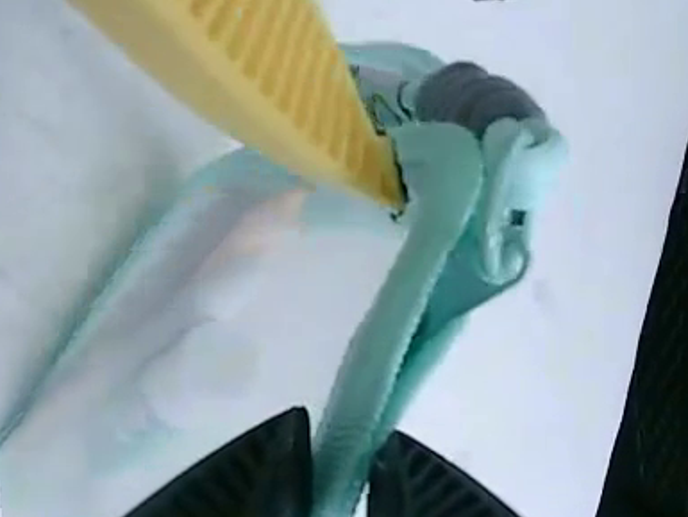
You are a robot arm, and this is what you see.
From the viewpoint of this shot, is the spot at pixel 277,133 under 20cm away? Yes
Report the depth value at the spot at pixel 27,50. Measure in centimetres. 26cm
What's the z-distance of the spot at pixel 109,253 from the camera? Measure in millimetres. 288mm
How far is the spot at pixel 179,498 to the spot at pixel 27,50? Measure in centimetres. 19cm
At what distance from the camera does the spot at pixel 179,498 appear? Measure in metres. 0.11m
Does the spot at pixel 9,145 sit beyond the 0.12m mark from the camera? Yes
